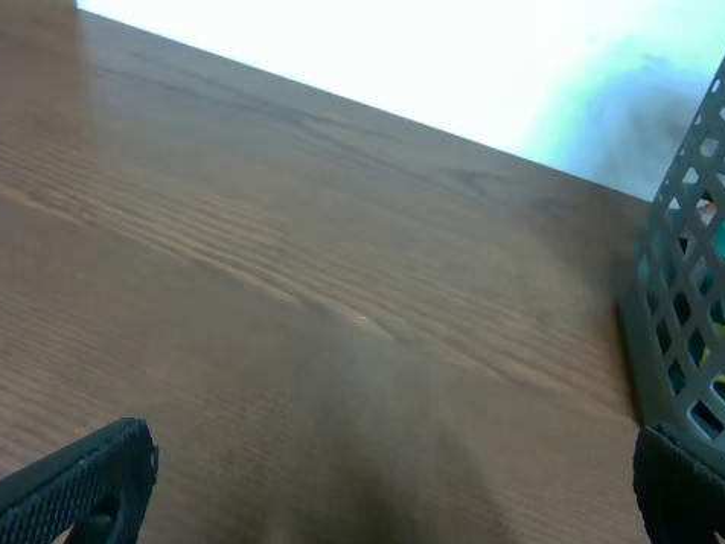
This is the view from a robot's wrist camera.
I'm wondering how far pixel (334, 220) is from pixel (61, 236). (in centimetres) 18.5
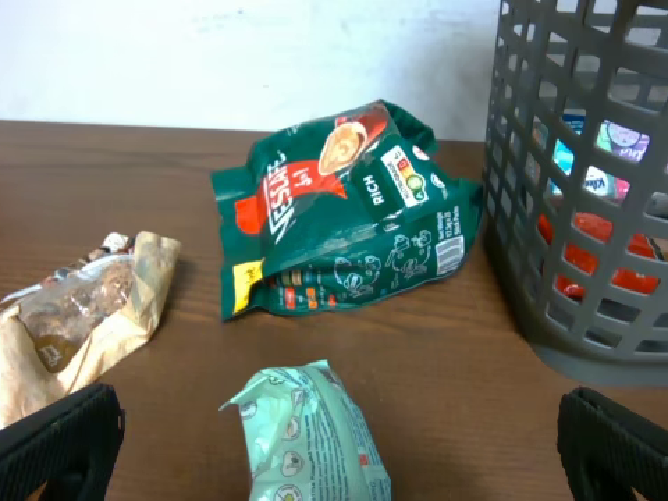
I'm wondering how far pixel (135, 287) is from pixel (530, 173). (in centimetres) 26.9
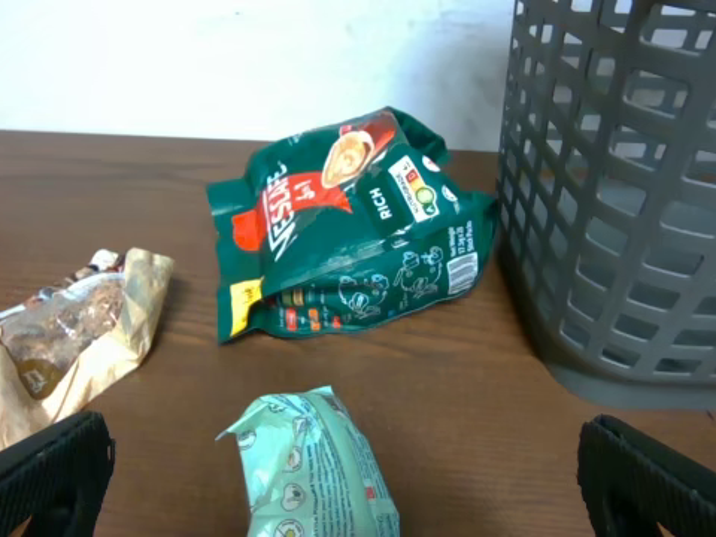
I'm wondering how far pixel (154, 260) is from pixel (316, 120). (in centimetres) 33.2
